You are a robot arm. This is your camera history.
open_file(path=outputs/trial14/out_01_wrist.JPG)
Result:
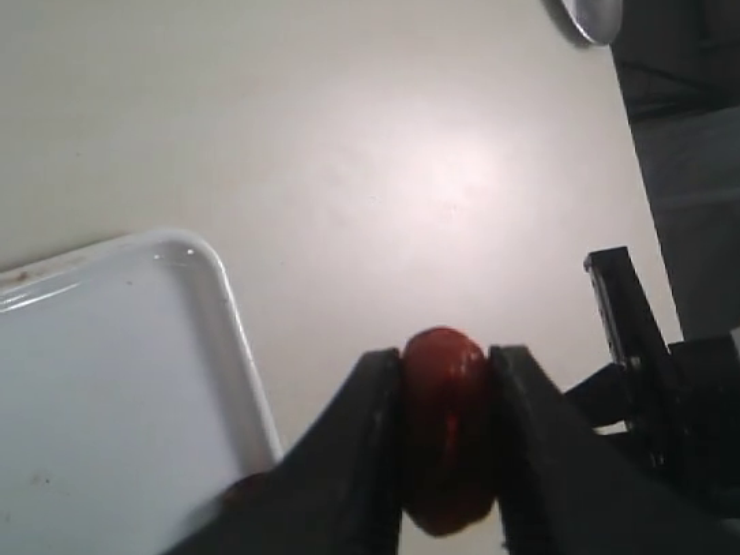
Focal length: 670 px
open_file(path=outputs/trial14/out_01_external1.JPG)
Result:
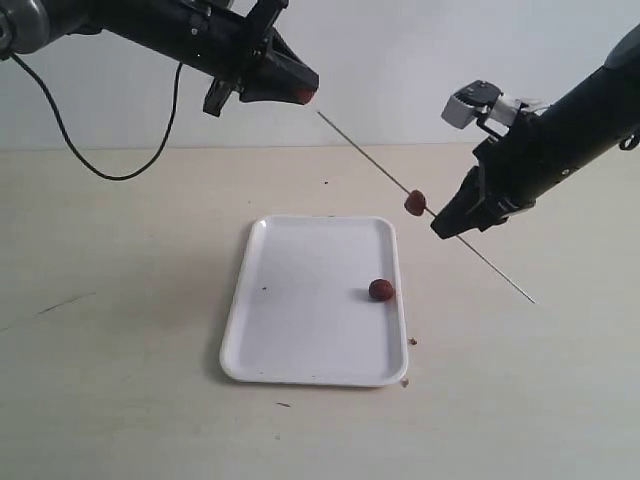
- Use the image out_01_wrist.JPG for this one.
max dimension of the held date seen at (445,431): 0.032 meters.
